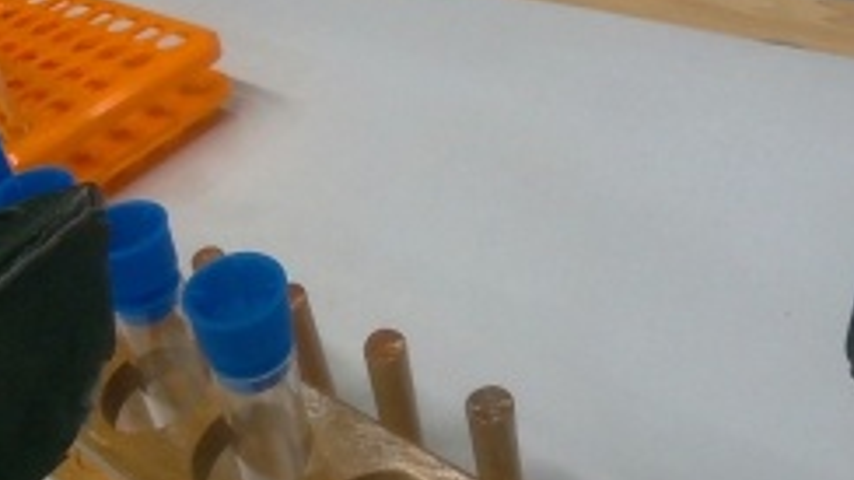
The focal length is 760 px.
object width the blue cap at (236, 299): 14 mm
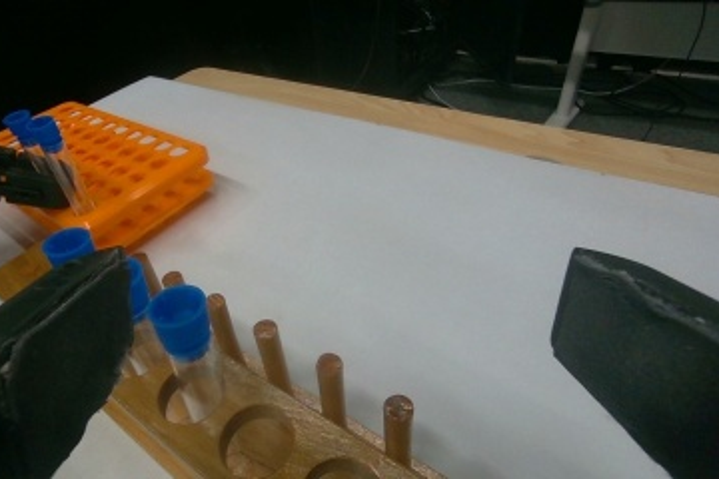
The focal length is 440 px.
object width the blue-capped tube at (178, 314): 13 mm
